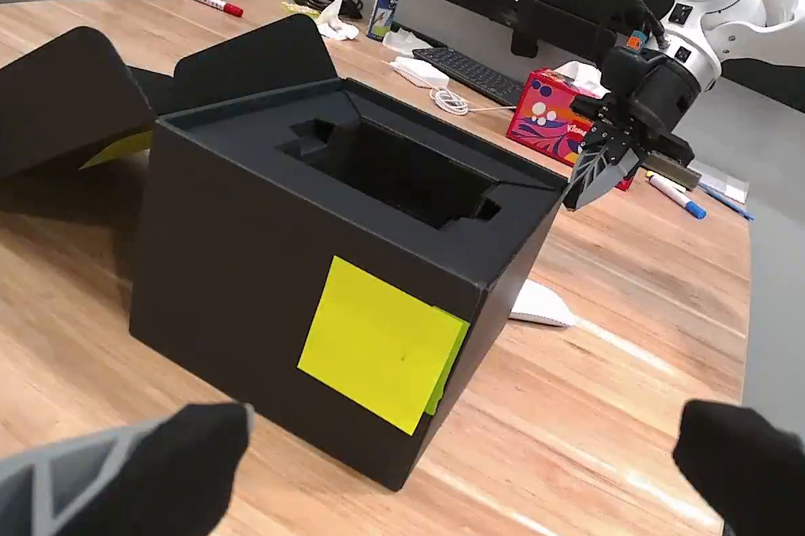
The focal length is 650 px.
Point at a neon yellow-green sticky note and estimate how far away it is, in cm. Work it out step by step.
Pixel: (381, 354)
Opposite edges: (313, 315), (444, 381)
Span in the image = sqrt((444 - 313)**2 + (381 - 315)**2) = 147 px
Physical span ~ 8.1 cm
Depth = focal length * physical span / span in the image = 650 * 8.1 / 147 = 35.8 cm
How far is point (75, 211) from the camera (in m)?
0.514
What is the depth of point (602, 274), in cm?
76.5
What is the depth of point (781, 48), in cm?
62.2
